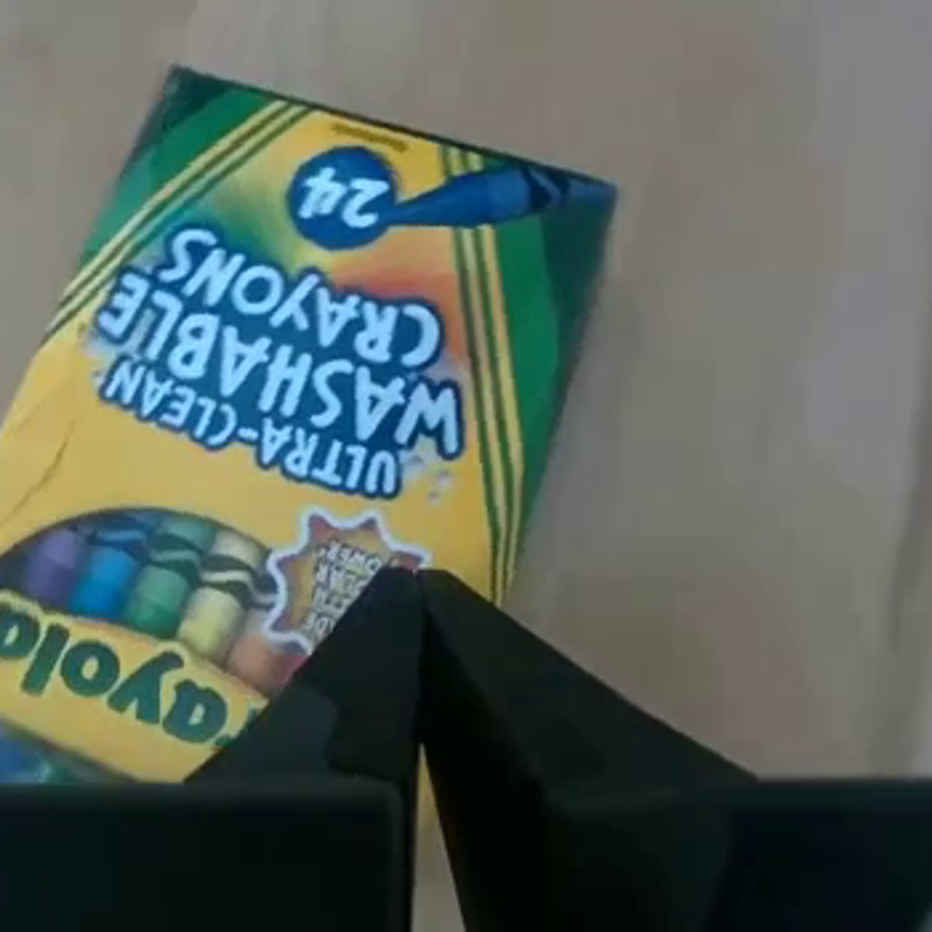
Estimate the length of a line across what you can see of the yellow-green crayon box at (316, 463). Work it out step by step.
Actual span ~ 7.3 cm
Edge pixels: (47, 338), (515, 556)
Span in pixels = sqrt((515 - 47)**2 + (556 - 338)**2) = 516 px
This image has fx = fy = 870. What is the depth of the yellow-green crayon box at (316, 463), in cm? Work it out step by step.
Distance from the camera = focal length * actual span / span in pixels = 870 * 7.3 / 516 = 12.3 cm
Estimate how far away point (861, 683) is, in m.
0.126
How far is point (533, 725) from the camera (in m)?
0.066
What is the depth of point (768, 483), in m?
0.134
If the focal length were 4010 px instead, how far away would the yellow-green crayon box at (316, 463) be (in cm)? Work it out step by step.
Distance from the camera = focal length * actual span / span in pixels = 4010 * 7.3 / 516 = 56.7 cm
